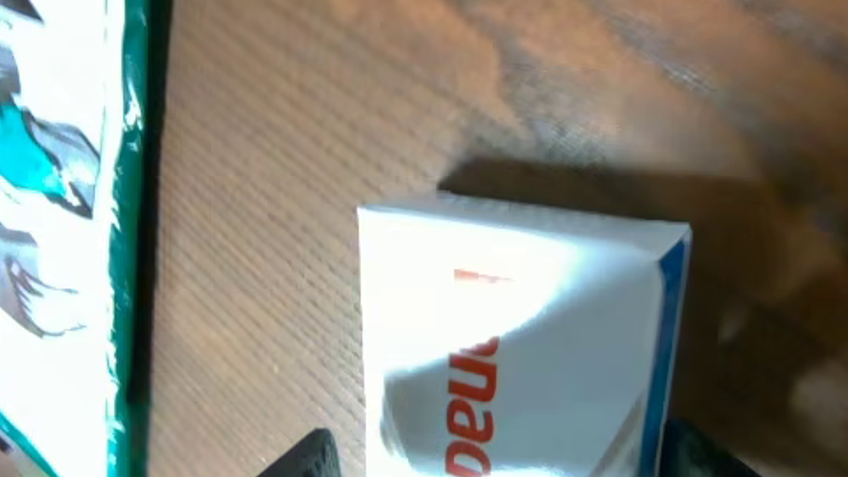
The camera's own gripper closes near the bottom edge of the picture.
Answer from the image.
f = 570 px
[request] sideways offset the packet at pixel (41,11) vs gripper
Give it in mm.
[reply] Left by 110 millimeters.
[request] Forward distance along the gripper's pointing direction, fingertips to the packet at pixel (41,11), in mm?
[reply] 79 millimeters.
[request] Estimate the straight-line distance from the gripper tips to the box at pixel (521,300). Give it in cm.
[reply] 3.3 centimeters.
